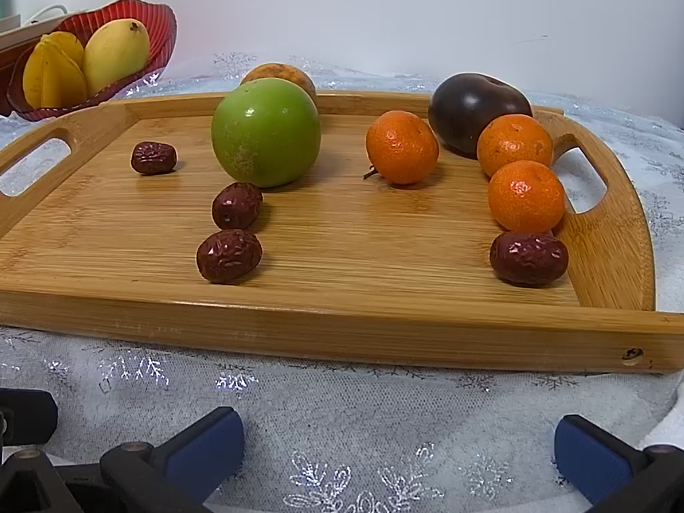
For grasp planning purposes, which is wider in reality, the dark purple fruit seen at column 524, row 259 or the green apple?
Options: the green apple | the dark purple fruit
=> the green apple
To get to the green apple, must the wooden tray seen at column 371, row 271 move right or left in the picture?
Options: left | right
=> left
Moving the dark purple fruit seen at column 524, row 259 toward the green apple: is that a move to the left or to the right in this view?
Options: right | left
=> left
